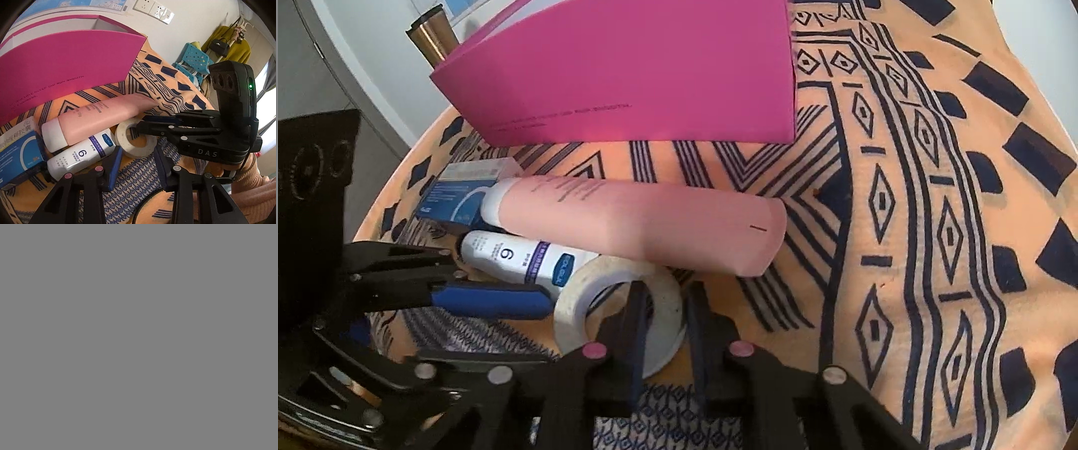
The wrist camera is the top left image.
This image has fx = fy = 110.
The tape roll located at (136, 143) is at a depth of 15 centimeters.
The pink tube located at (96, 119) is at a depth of 11 centimeters.
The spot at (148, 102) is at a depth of 17 centimeters.
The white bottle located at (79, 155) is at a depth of 9 centimeters.
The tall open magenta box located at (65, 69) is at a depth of 10 centimeters.
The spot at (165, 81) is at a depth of 29 centimeters.
